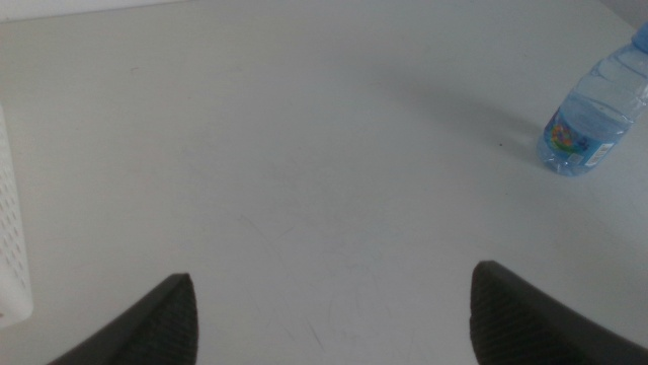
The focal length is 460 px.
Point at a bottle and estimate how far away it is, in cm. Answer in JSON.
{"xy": [603, 104], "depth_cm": 40.8}
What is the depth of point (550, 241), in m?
0.422
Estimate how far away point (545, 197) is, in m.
0.457
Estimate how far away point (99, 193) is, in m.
0.398
